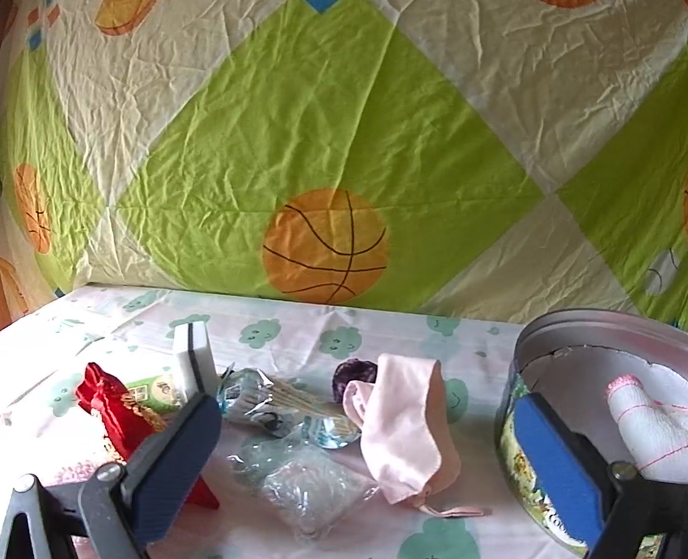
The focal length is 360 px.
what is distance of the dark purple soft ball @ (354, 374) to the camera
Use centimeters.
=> 25.7 cm
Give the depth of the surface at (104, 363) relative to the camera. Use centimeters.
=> 29.6 cm
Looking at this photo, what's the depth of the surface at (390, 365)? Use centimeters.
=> 22.8 cm
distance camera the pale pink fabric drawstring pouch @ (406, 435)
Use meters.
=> 0.188 m
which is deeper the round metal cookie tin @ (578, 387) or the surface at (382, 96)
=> the surface at (382, 96)
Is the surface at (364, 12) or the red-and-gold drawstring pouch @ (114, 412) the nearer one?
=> the red-and-gold drawstring pouch @ (114, 412)
